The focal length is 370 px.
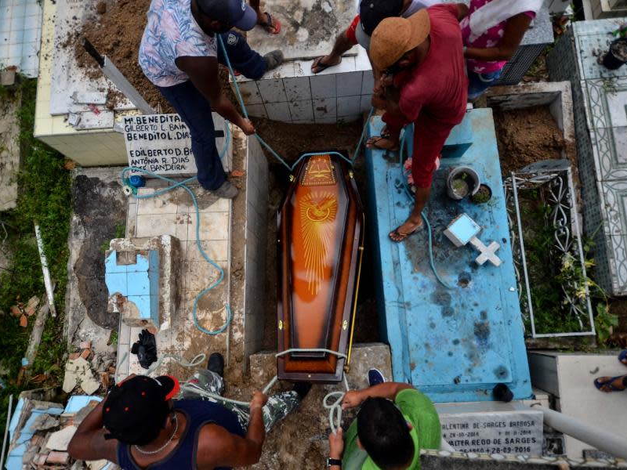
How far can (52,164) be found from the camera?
15.8ft

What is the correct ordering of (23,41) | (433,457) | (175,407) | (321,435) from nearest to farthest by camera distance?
1. (433,457)
2. (175,407)
3. (321,435)
4. (23,41)

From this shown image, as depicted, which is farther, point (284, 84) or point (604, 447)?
point (284, 84)

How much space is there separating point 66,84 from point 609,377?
6321 mm

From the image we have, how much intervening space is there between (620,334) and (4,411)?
7131 millimetres

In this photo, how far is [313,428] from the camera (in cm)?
326

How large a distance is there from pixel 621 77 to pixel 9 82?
7.69 m

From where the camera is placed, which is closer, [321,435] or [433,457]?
[433,457]

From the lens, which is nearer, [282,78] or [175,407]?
[175,407]

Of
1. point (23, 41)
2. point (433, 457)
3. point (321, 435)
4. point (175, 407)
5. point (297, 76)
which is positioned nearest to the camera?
point (433, 457)

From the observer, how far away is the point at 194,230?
374 centimetres

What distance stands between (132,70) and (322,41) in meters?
2.32

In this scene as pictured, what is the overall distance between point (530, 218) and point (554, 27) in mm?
2594

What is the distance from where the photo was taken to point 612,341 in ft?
13.7

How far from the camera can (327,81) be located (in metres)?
4.17

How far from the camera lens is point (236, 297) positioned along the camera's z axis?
366 centimetres

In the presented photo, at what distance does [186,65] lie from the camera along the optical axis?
2406mm

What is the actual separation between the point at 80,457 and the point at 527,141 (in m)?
5.46

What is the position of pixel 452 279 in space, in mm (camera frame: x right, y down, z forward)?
(1368, 436, 3605)

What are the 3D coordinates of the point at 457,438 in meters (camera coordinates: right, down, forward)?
(1.16, 1.64, 2.96)

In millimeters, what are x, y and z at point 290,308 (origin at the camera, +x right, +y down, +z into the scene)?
(-235, 740, 3698)

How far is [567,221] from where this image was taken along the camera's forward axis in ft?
13.9

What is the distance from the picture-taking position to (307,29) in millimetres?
4122
